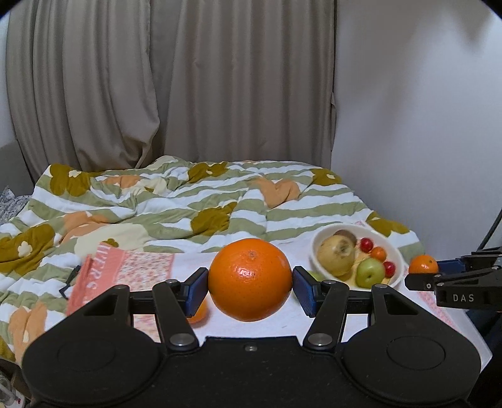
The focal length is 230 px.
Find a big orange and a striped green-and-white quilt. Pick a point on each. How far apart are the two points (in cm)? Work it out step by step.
Big orange: pixel (250, 284), depth ~ 12.6 cm
Striped green-and-white quilt: pixel (175, 204), depth ~ 91.9 cm
Difference across the image ~ 32.1 cm
Depth difference = 91.9 - 12.6 = 79.3 cm
Total distance = sqrt(difference across the image**2 + depth difference**2) = sqrt(32.1**2 + 79.3**2) = 85.6 cm
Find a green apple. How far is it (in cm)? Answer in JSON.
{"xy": [370, 272], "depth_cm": 35.8}
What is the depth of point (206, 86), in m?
1.220
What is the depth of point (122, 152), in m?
1.223
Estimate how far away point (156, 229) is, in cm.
78.3
